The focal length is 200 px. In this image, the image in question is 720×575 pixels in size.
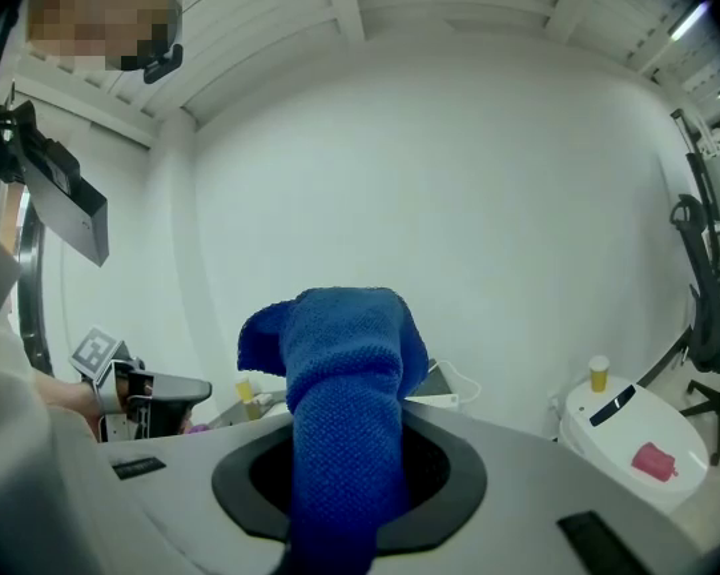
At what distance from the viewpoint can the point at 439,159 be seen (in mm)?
1032

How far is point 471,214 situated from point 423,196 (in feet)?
0.93

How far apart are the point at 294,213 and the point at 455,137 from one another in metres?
1.09

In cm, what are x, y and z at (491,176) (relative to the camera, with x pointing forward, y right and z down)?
(99.1, 77.2, -65.7)

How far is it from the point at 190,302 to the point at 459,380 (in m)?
1.73

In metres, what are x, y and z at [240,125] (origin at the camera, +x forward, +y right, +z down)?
(1.224, -0.940, -1.307)

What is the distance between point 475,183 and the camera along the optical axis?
3.297 feet

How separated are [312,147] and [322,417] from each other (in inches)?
57.45

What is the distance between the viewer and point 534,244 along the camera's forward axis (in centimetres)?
95.4

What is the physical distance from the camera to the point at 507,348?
966 millimetres

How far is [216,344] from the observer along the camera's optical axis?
1182mm

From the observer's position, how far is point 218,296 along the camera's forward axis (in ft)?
4.01

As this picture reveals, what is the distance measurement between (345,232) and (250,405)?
1.13 m

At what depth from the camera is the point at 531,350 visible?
94.1cm

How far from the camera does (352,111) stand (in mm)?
1103

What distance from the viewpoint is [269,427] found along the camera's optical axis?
0.07 m

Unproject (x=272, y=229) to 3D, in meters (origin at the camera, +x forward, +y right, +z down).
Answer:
(1.162, -0.539, -0.361)

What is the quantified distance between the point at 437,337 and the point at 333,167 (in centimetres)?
114.8
